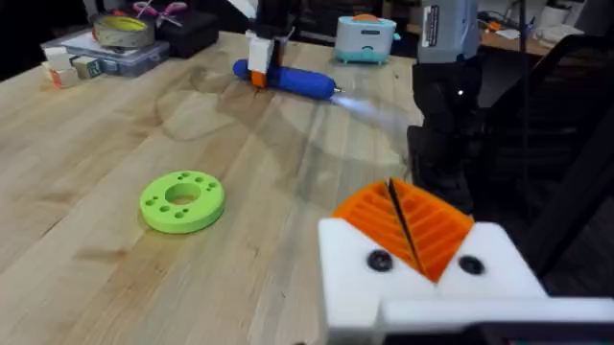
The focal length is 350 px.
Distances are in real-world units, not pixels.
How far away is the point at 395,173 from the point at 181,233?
28.7cm

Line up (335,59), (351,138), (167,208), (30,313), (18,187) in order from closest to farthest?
(30,313) < (167,208) < (18,187) < (351,138) < (335,59)

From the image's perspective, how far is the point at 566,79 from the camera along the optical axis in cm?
104.8

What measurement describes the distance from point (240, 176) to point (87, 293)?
0.207 meters

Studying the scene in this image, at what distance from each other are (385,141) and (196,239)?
33.0 centimetres

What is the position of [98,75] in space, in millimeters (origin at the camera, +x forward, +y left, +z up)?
(648, 382, 187)

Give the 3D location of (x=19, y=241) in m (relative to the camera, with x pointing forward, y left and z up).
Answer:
(0.339, 0.276, -0.063)

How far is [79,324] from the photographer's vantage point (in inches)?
10.98

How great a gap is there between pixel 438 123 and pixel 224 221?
0.952 feet

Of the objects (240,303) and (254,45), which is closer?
(240,303)

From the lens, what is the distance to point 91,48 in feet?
2.154

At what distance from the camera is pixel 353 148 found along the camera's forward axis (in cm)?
52.8

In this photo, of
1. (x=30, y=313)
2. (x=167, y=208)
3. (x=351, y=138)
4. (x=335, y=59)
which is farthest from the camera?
(x=335, y=59)

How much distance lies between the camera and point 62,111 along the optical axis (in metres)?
0.538

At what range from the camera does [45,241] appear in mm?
340

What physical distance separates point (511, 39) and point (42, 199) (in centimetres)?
154.2

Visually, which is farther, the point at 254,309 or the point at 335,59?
the point at 335,59

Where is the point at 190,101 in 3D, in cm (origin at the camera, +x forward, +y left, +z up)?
(60.0, 19.6, 12.9)

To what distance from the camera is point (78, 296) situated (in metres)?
0.297

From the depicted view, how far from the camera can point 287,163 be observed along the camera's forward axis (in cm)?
48.0

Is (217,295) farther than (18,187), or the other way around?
(18,187)

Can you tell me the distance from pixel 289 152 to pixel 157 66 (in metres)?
0.393

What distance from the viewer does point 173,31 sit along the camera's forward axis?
720mm
